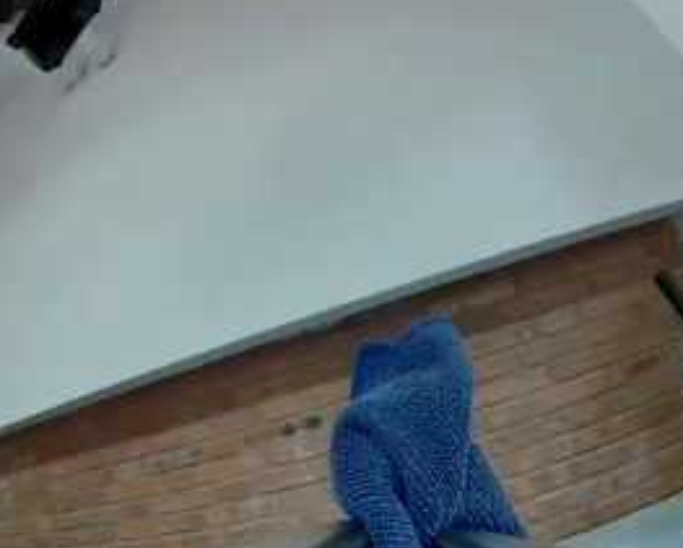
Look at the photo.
lens-to-royal-blue terry cloth located at (x=403, y=520) distance = 8.4 cm
Euclidean the surface at (x=505, y=331)–the royal-blue terry cloth located at (x=403, y=520) = 88.9 cm
lens-to-surface at (x=499, y=302) distance = 91.2 cm
the surface at (x=505, y=331) distance from viewpoint = 88.5 cm
